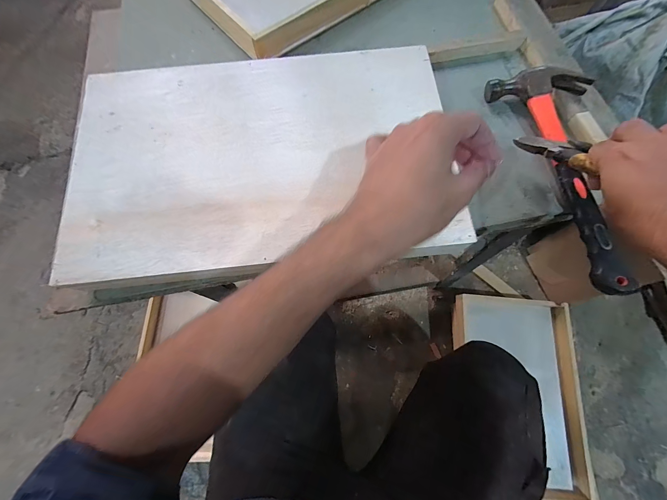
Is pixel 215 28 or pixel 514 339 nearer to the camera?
pixel 215 28

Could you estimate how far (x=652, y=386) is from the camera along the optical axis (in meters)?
0.65

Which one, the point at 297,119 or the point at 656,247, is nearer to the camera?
the point at 656,247

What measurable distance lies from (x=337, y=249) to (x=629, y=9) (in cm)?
62.9

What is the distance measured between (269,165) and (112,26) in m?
0.39

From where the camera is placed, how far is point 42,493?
158 millimetres

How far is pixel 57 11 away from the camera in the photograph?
1.06 meters

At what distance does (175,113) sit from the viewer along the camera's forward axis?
30.0 centimetres

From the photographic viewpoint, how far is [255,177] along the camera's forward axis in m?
0.28

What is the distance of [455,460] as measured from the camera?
35.5 cm

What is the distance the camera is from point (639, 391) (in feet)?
2.13

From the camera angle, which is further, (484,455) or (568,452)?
(568,452)

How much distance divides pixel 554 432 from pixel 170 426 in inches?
30.32

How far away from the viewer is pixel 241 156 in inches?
11.43

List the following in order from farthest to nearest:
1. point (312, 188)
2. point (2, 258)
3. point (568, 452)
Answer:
1. point (2, 258)
2. point (568, 452)
3. point (312, 188)

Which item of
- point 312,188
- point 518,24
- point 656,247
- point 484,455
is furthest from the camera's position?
point 518,24

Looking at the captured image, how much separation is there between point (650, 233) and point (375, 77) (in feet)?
0.90

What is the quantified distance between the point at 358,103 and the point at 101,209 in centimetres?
27.7

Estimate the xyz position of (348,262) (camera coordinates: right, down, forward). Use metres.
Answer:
(0.009, 0.008, 0.168)

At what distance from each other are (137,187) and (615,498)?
39.37 inches

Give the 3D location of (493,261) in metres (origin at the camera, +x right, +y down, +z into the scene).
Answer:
(0.437, 0.031, 0.773)

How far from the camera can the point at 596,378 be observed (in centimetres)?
66.4

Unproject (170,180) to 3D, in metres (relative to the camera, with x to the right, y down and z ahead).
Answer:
(-0.160, -0.069, 0.279)
